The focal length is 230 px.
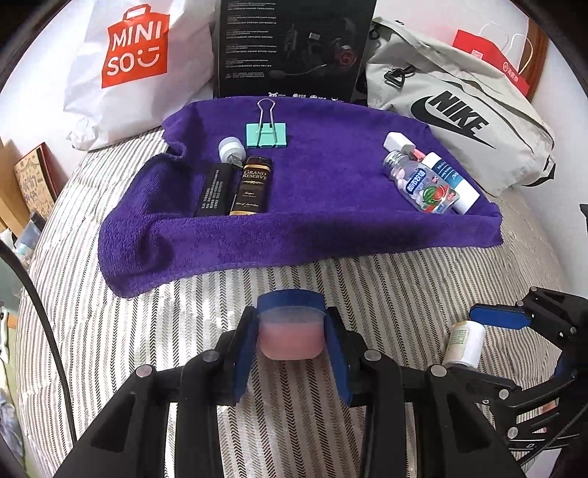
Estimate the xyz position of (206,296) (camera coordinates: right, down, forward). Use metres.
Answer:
(-0.053, 0.026, 0.134)

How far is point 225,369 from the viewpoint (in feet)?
0.235

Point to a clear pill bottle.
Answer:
[423, 182]

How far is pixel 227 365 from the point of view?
0.241 feet

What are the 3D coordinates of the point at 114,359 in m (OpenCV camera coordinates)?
(-0.114, 0.067, 0.101)

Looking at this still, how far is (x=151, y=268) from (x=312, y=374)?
11.6 centimetres

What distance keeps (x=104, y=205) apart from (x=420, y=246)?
29.8 centimetres

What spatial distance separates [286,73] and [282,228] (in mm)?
273

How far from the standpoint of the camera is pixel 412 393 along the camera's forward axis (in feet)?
0.204

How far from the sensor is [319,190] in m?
0.186

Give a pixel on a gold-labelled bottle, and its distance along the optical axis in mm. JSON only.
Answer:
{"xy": [254, 186], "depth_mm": 167}

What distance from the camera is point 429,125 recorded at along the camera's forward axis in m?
0.253

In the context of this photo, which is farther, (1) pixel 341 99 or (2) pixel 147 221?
(1) pixel 341 99

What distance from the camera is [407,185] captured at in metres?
0.185

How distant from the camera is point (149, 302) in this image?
126 mm

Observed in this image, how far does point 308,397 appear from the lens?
10.8 cm

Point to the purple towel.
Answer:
(312, 206)

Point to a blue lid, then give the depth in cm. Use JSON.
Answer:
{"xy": [291, 299], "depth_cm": 11.0}

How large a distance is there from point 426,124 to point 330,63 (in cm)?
16.8

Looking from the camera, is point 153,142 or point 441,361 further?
point 153,142

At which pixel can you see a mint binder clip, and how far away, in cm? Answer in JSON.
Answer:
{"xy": [265, 134], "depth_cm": 20.8}

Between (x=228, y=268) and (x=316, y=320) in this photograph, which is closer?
(x=316, y=320)
